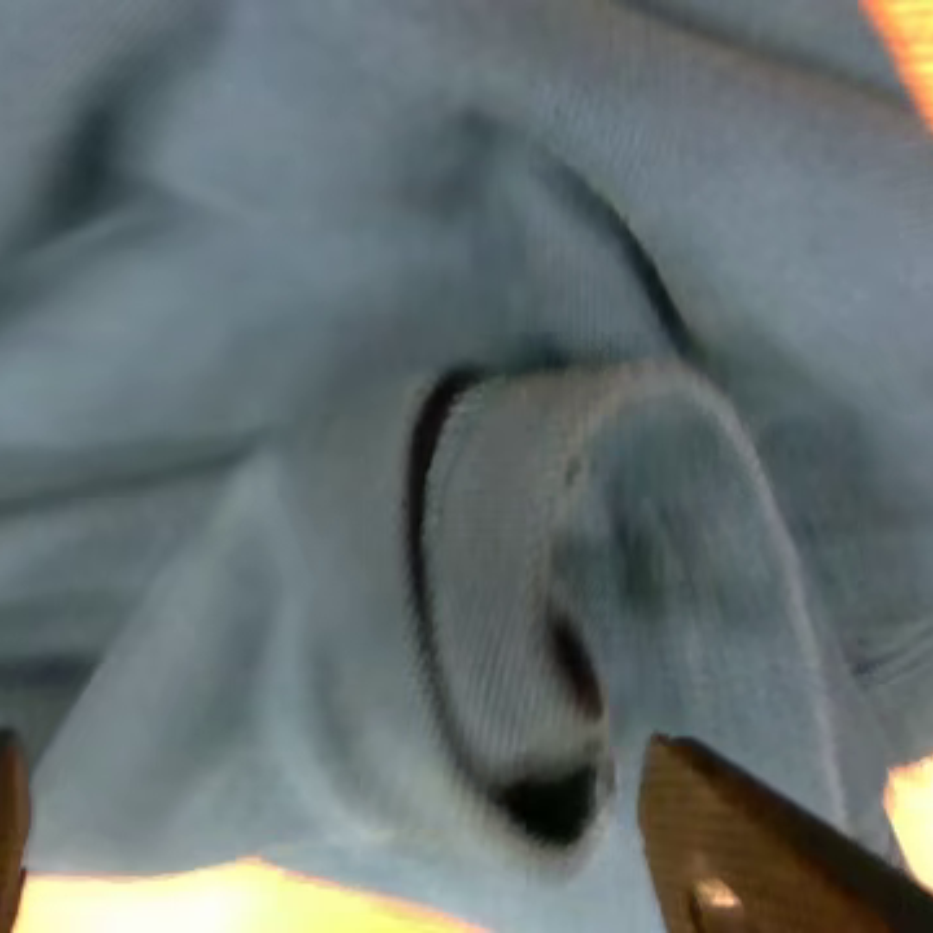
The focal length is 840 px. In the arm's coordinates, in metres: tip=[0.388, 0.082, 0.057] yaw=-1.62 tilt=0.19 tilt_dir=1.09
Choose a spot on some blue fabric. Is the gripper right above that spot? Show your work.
Blue fabric: at (345, 403)
Going straight down, the gripper lands at: (401, 585)
Offset right in the picture ~ -0.012 m
Offset up in the picture ~ 0.025 m
Picture right, in the arm's axes = (cos(yaw), sin(yaw)) = (cos(-1.62), sin(-1.62)) = (-0.049, -0.999)
Picture up, in the arm's axes = (-sin(yaw), cos(yaw)) = (0.999, -0.049)
Move = offset right * picture right + offset up * picture up = -0.012 * (-0.049, -0.999) + 0.025 * (0.999, -0.049) = (0.026, 0.011) m
Target = tip + move = (0.388, 0.082) + (0.026, 0.011) = (0.414, 0.093) m
Distance to move = sqrt(0.026**2 + 0.011**2) = 0.028 m
Lined up (within 0.02 m)? 0.028 >= 0.02, so no
